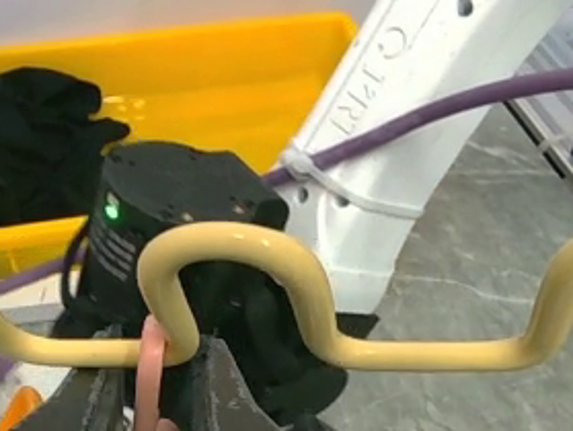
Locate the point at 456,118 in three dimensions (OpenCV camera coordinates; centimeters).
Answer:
(6.6, -3.8, 32.7)

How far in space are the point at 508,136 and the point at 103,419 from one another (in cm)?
68.2

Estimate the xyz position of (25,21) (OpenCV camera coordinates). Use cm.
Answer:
(-23.3, -17.3, 70.5)

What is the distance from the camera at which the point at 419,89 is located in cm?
31.4

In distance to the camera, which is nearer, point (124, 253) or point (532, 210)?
point (124, 253)

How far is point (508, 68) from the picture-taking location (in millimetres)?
321

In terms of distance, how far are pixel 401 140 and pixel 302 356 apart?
0.096 m

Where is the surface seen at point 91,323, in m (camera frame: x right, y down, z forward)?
(-0.077, 0.042, 0.308)

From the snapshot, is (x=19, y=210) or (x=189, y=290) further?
(x=19, y=210)

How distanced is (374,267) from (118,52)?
462 millimetres

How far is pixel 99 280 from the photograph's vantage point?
0.288m

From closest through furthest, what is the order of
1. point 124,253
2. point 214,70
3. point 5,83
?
point 124,253 < point 5,83 < point 214,70

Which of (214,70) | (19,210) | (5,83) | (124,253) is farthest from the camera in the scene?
(214,70)

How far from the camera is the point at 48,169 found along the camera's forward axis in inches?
24.96

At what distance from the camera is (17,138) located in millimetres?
614

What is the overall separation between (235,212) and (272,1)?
1.718ft

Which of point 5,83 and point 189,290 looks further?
point 5,83

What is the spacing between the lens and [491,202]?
2.218 ft

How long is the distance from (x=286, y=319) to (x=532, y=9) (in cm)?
14.8

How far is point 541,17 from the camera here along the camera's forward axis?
31.0 cm

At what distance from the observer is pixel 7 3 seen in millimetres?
689

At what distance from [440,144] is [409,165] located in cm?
1.5

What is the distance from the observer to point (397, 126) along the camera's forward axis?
0.317 m
